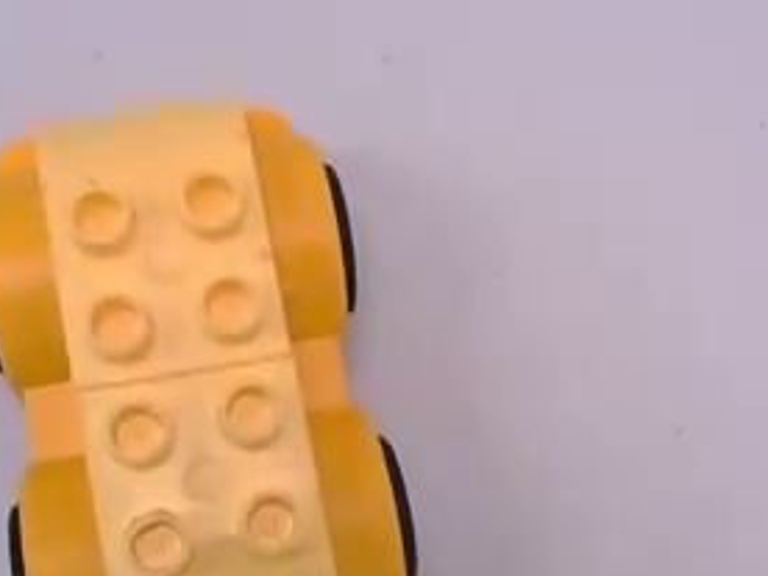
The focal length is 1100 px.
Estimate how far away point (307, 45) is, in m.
0.21
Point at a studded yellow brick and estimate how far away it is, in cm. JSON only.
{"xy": [210, 524], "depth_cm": 15.2}
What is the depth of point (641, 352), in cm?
20.8
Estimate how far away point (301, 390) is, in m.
0.17
